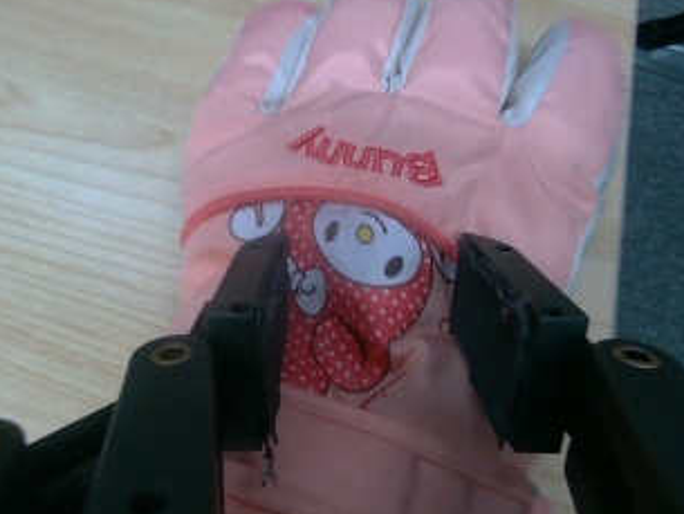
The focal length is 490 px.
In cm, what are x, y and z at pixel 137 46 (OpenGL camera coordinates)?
(-6.7, 6.9, -15.6)

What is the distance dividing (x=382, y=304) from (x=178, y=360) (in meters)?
0.045

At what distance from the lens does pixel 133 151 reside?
143mm

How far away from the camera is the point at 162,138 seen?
0.477 feet

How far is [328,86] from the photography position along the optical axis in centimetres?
13.3

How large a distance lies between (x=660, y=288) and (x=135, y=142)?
894mm

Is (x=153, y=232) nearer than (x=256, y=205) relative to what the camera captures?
No

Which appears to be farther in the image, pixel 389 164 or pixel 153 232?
pixel 153 232

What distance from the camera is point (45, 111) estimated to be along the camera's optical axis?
0.144m

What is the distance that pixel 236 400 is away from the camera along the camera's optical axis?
0.241ft

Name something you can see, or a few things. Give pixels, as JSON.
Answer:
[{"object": "glove", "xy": [389, 209]}]

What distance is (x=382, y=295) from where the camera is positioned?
0.098m

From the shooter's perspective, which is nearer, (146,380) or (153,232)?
(146,380)

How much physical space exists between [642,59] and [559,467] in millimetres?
1111

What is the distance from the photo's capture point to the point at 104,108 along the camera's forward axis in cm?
14.6

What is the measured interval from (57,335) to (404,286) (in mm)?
90

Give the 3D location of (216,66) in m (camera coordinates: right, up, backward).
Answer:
(-0.041, 0.062, -0.156)

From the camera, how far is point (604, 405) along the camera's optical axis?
0.064 metres
